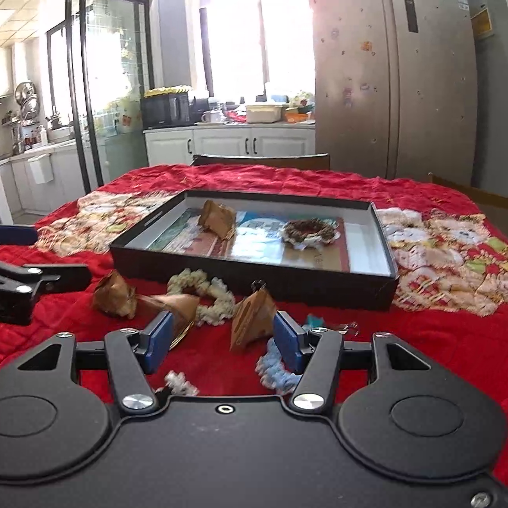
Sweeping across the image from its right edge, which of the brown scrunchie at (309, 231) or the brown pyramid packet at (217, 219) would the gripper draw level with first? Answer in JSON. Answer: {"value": "the brown scrunchie"}
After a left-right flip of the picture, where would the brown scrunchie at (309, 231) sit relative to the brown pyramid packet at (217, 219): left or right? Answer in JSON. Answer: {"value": "left"}
